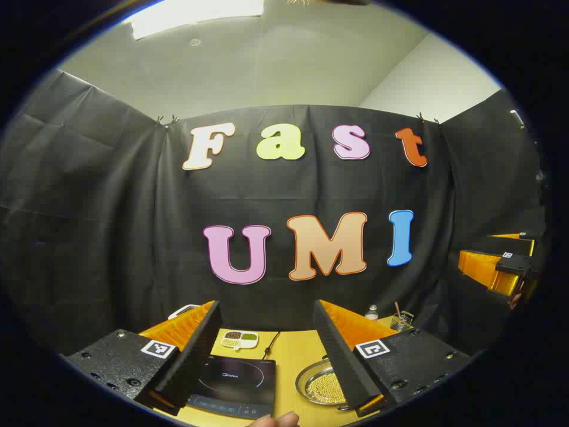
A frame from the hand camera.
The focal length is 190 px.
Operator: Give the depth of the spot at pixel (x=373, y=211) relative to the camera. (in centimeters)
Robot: 79.5 cm
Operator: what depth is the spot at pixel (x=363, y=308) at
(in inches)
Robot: 30.0 in
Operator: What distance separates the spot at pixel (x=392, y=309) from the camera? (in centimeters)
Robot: 76.5 cm
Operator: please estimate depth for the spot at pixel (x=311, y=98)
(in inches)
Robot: 48.8 in
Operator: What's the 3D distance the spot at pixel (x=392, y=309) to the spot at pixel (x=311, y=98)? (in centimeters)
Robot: 170.8 cm
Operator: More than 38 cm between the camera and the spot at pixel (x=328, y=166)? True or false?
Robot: true
